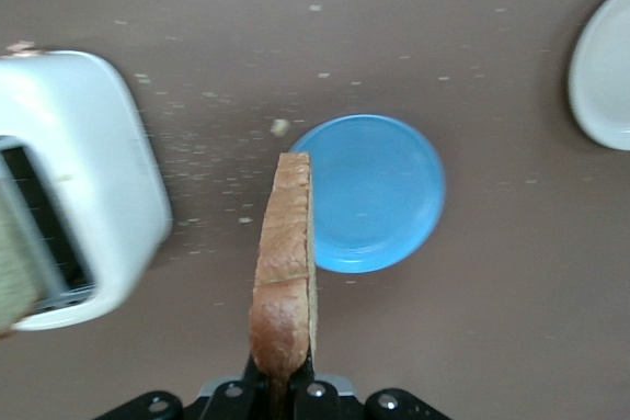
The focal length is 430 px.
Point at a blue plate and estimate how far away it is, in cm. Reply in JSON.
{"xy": [377, 170], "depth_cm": 50.5}
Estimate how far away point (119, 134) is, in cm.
40.2
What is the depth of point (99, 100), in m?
0.378
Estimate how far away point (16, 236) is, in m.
0.337
